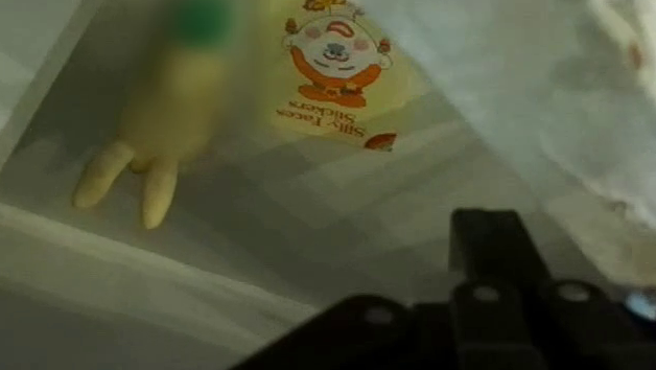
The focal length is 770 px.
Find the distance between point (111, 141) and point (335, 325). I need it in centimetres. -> 37.3
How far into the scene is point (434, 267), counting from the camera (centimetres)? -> 68.6
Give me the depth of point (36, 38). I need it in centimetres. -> 33.6
